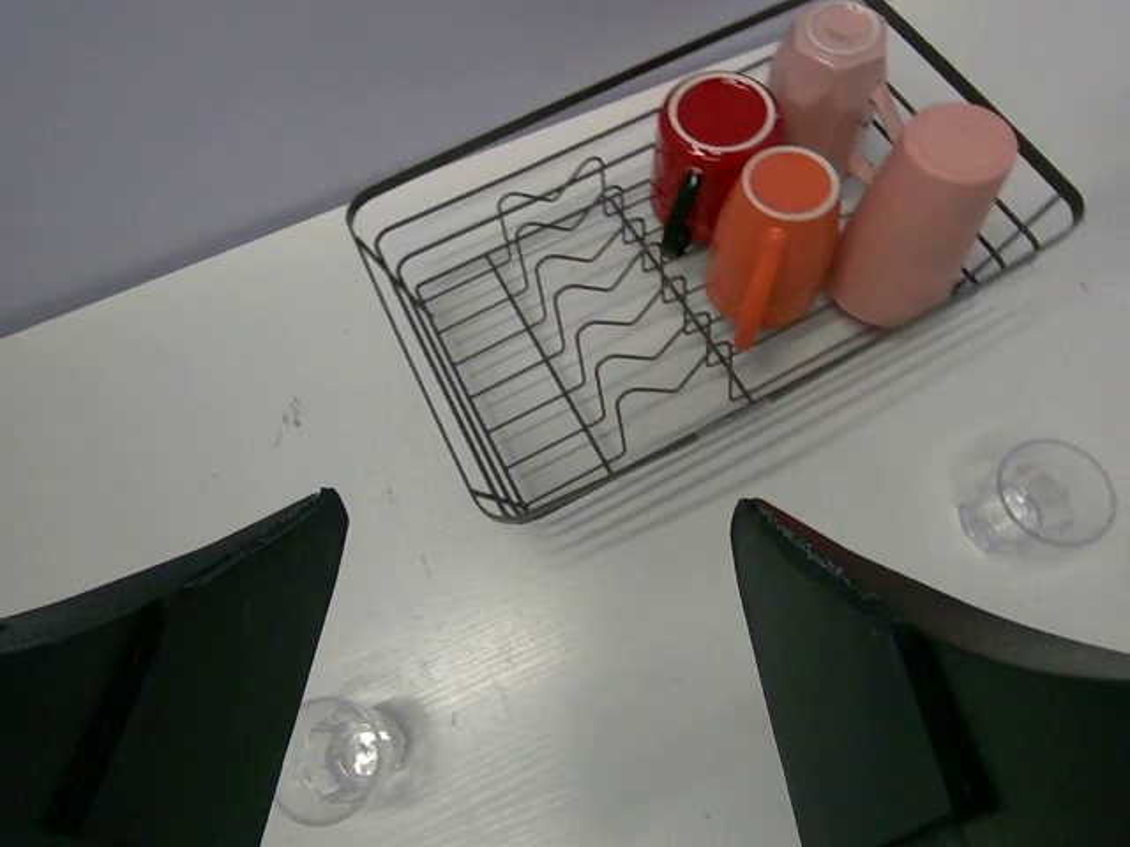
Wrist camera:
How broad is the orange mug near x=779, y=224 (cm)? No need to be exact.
about 7 centimetres
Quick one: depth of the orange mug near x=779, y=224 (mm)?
about 405 millimetres
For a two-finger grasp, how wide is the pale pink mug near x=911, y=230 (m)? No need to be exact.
about 0.07 metres
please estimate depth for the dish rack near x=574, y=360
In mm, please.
about 521 millimetres
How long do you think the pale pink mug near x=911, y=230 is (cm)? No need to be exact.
about 15 centimetres
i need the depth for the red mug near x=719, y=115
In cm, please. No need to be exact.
about 46 centimetres
